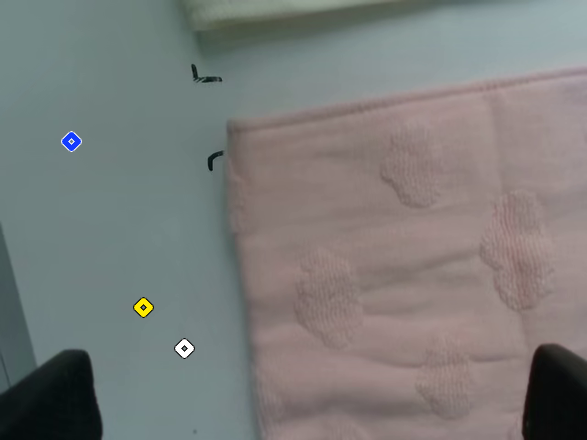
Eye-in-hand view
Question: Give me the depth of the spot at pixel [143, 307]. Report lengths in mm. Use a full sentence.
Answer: In this image, the depth of the spot at pixel [143, 307] is roughly 248 millimeters.

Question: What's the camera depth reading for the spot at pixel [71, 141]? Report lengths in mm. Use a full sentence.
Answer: The spot at pixel [71, 141] appears at a camera distance of 242 millimeters.

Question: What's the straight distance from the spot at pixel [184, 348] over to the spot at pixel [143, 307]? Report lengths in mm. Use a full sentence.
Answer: A string stretched from the spot at pixel [184, 348] to the spot at pixel [143, 307] would measure 26 millimeters.

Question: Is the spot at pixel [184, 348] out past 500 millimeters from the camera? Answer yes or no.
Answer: No.

